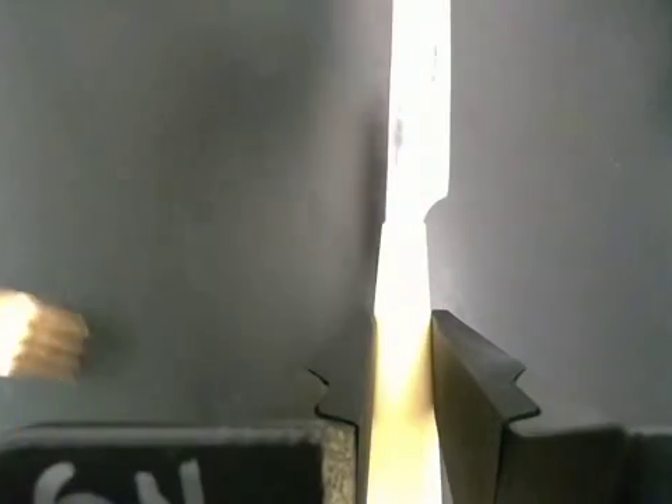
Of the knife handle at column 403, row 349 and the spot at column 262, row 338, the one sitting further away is the spot at column 262, row 338.
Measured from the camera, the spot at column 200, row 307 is 6.5 inches away.
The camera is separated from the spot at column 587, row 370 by 6.2 inches.
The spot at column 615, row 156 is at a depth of 6.9 inches.
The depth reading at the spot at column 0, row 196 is 6.9 inches.
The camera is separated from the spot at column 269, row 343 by 6.4 inches.
